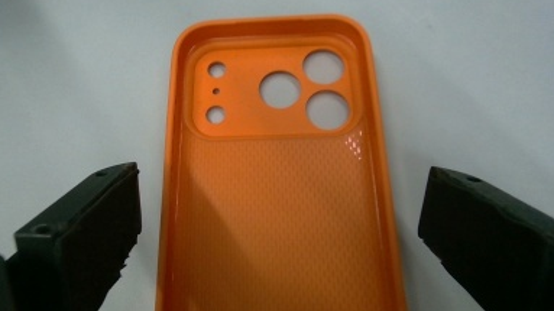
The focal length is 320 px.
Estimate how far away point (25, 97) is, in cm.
13.9
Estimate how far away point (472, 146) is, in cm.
11.7
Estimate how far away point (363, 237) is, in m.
0.107
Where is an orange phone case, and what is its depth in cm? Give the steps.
Position in the image: (278, 197)
Opposite edges: (164, 170), (386, 170)
Apparent size = 386 - 164 = 222 px
True size: about 7.9 cm
Depth = focal length * true size / apparent size = 320 * 7.9 / 222 = 11.4 cm
